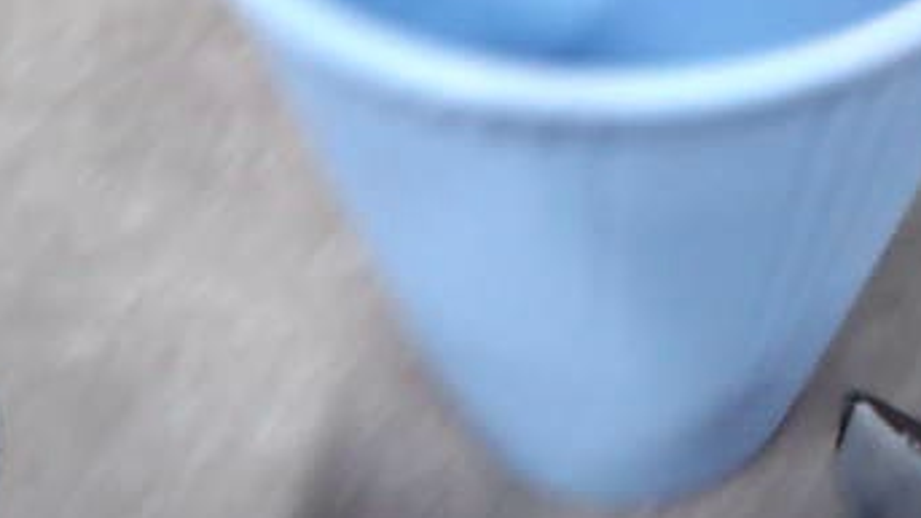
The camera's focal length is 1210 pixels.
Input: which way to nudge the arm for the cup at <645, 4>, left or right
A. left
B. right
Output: B.
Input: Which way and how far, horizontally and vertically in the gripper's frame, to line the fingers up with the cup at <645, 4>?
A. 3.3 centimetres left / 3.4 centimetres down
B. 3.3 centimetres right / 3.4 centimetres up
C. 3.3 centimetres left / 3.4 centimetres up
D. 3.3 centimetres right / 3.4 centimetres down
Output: B.
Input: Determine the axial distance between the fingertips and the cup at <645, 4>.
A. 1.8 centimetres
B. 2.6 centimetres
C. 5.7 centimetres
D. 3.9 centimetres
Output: C.
